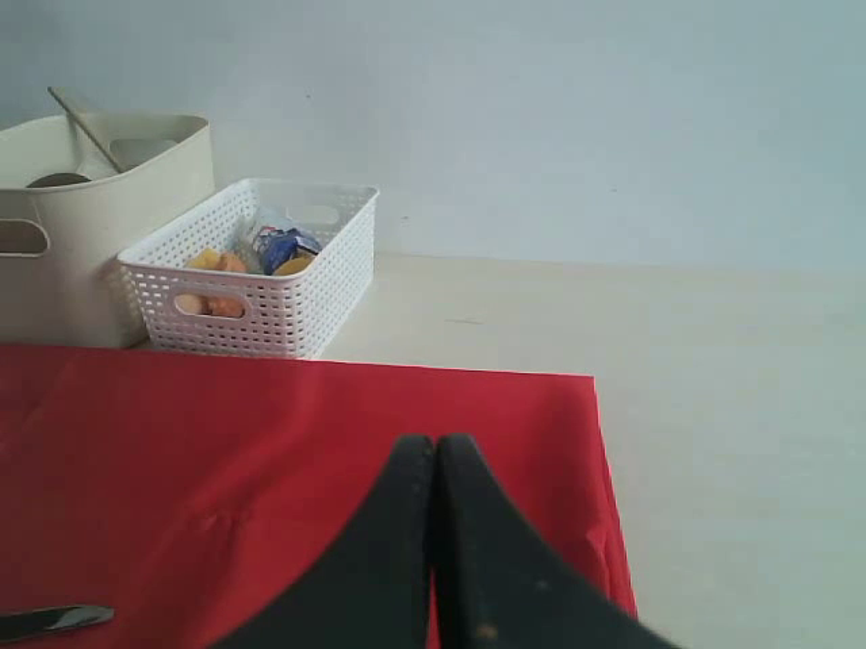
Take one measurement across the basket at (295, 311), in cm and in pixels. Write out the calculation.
Real span: about 21.8 cm
Edges: (119, 258), (371, 275)
Span in the image = sqrt((371 - 119)^2 + (275 - 258)^2) = 253 px
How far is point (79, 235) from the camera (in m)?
0.49
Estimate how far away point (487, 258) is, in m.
0.70
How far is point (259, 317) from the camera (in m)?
0.48
